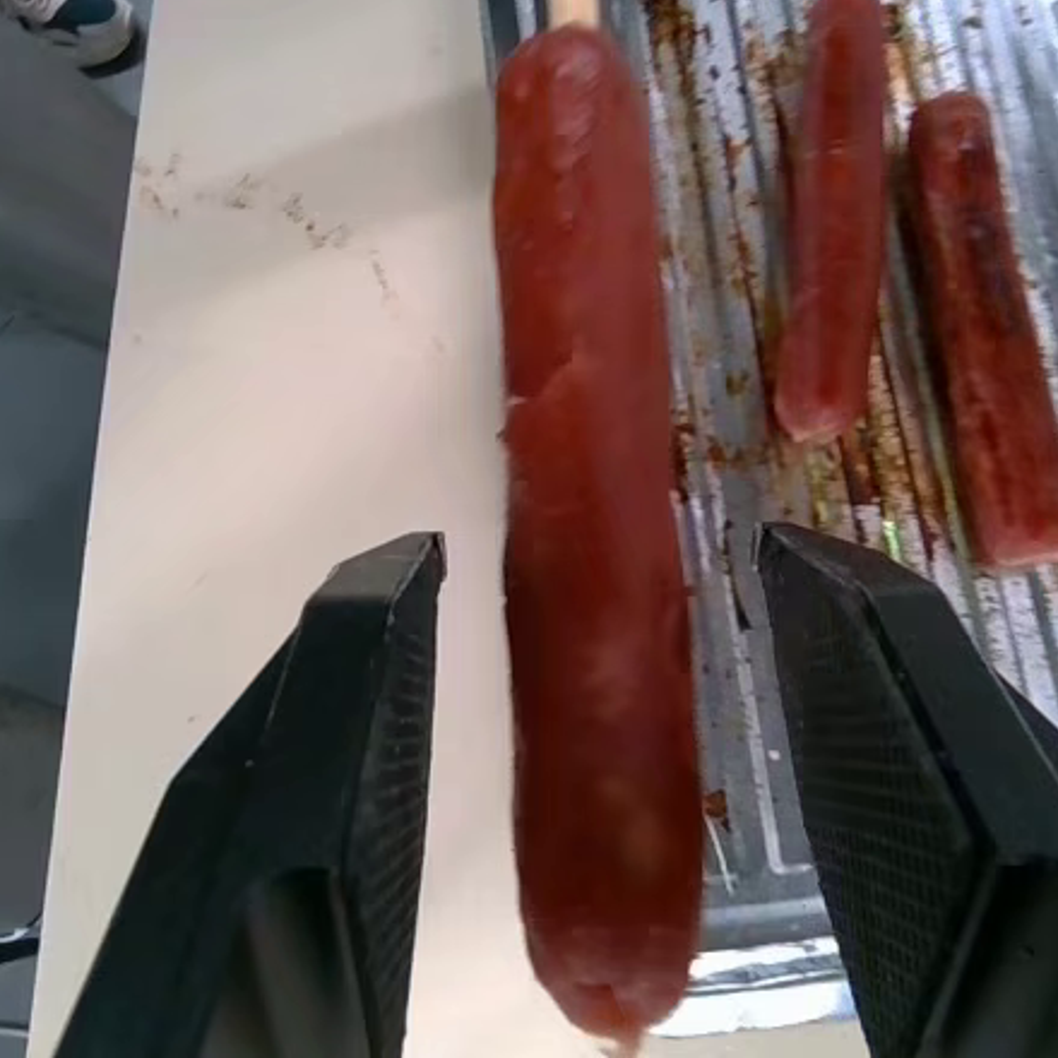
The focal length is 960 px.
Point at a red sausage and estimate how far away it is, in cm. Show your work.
Position in the image: (837, 157)
Edges: (790, 209), (884, 215)
Apparent span = √((884 − 790)² + (215 − 209)²) = 94 px
Physical span ≈ 1.8 cm
Distance = focal length × physical span ÷ apparent span = 960 × 1.8 ÷ 94 = 18.4 cm
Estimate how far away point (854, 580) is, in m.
0.082
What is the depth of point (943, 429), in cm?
19.0
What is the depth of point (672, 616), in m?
0.088
